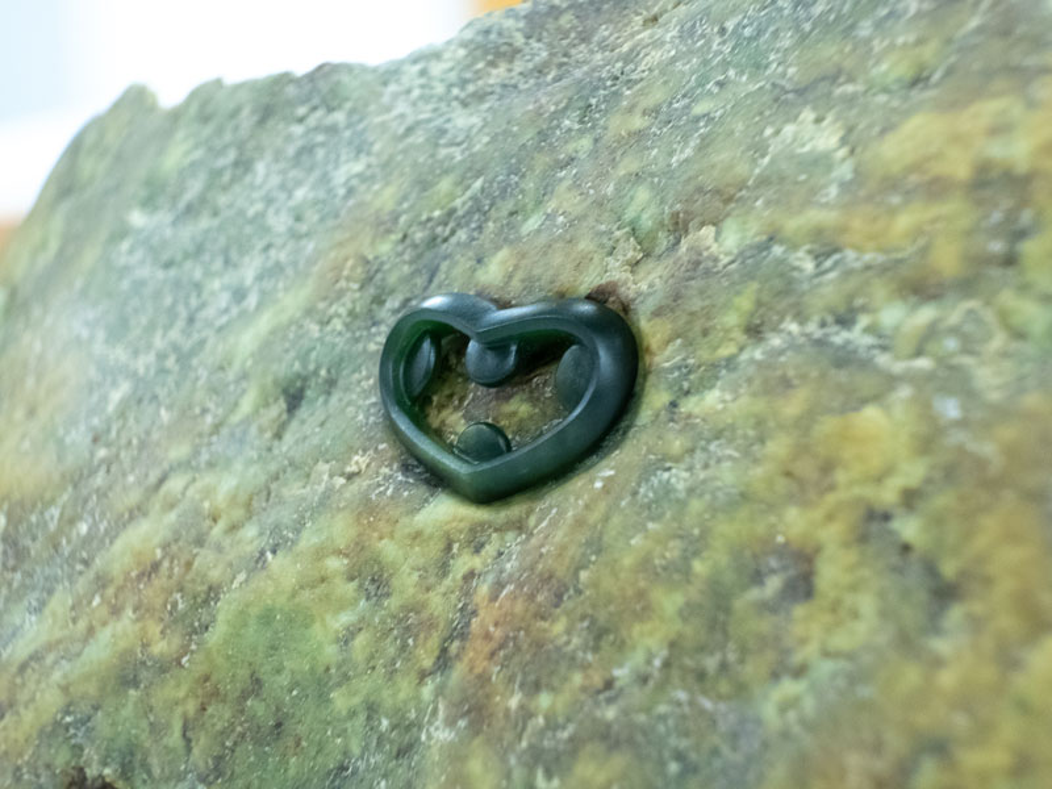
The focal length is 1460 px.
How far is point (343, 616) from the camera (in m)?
0.177
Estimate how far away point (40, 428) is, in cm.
23.0
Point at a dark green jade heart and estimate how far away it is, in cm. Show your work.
Location: (496, 364)
Endpoints: (383, 401), (635, 367)
Apparent size = sqrt((635 - 383)^2 + (401 - 367)^2) = 254 px
True size: about 3.0 cm
Distance from the camera = focal length * true size / apparent size = 1460 * 3.0 / 254 = 17.2 cm
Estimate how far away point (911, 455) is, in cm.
14.0
